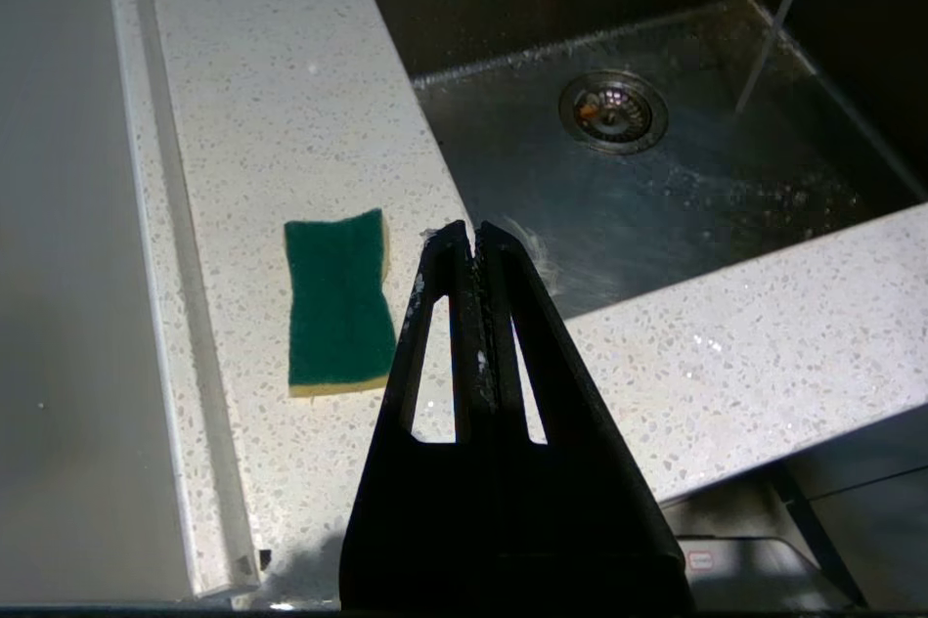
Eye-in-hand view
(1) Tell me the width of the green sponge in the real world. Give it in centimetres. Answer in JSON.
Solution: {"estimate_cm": 5.1}
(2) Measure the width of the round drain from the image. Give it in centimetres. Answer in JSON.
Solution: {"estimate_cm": 12.1}
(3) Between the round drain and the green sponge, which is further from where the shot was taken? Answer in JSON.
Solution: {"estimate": "round drain"}
